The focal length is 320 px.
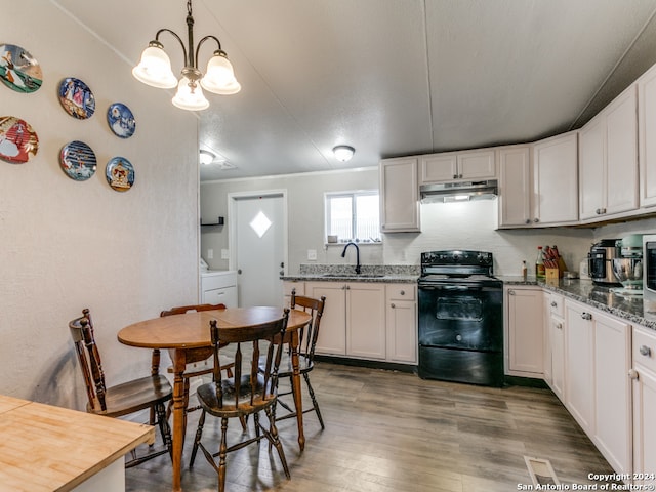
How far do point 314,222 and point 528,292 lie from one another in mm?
2491

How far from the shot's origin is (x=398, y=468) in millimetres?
1725

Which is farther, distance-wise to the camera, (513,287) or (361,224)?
(361,224)

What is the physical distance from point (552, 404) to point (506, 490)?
123 centimetres

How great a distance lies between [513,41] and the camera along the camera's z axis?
5.65 feet

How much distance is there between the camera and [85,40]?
72.0 inches

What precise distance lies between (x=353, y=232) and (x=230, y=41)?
2.56 m

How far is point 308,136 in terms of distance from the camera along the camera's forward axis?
9.99 ft

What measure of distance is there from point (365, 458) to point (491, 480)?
0.66 meters

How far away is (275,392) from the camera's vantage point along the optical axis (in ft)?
5.68

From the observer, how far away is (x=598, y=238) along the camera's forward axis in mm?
2926

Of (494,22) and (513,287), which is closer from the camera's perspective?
(494,22)

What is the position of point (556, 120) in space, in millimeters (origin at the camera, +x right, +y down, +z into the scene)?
(1894, -1043, 2617)

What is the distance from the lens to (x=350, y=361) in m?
3.35

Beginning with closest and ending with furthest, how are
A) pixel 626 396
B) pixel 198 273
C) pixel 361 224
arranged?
pixel 626 396 < pixel 198 273 < pixel 361 224

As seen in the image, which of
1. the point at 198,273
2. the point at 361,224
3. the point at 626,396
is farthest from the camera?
the point at 361,224

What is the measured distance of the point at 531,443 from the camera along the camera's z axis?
1938 mm

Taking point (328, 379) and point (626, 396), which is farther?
point (328, 379)

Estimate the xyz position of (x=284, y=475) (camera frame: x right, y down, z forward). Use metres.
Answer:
(-0.23, 1.22, 1.68)

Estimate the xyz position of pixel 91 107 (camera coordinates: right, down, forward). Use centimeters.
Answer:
(-139, -82, 186)

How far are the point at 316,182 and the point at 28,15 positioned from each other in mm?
2928

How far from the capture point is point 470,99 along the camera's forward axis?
2.33 m

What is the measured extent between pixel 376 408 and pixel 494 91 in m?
2.46
